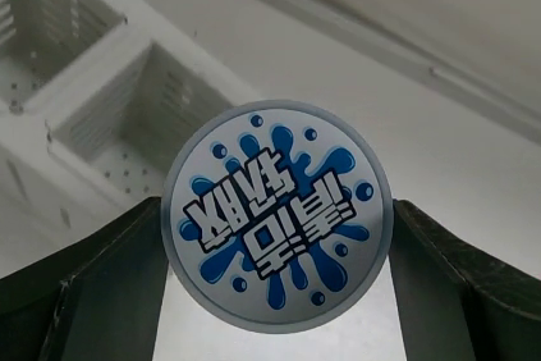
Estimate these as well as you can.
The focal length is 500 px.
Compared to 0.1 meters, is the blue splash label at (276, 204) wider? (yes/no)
No.
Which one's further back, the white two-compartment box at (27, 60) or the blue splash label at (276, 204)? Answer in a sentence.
Of the pair the white two-compartment box at (27, 60) and the blue splash label at (276, 204), the one farther out is the white two-compartment box.
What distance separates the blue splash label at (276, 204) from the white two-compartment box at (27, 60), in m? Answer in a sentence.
In the real scene, the blue splash label at (276, 204) and the white two-compartment box at (27, 60) are separated by 0.289 meters, point to point.
